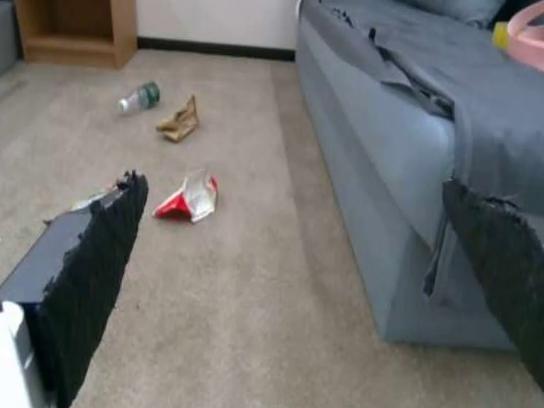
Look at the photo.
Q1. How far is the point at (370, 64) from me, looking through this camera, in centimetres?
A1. 64.8 cm

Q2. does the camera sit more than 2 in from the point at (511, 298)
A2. yes

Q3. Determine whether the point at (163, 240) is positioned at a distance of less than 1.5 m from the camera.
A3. yes

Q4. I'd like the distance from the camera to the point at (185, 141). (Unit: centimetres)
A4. 106.9 cm

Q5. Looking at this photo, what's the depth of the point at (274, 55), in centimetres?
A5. 187.0 cm

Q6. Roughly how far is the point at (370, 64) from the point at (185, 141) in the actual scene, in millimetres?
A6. 616 mm

